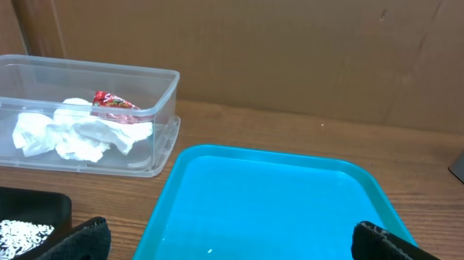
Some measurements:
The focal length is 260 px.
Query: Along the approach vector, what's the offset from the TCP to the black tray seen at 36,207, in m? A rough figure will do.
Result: 0.14
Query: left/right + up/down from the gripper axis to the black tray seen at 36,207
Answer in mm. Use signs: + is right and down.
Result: (-213, 112)
